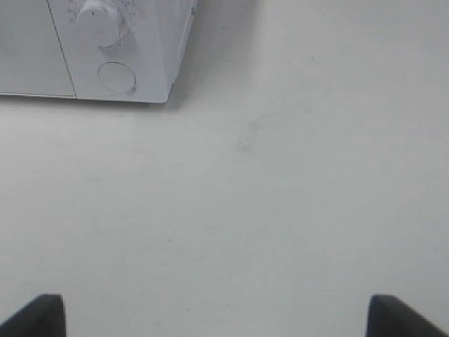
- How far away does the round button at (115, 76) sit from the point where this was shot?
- Looks like 507 mm.
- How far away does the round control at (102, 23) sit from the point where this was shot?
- Looks like 445 mm.
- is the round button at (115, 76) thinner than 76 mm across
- Yes
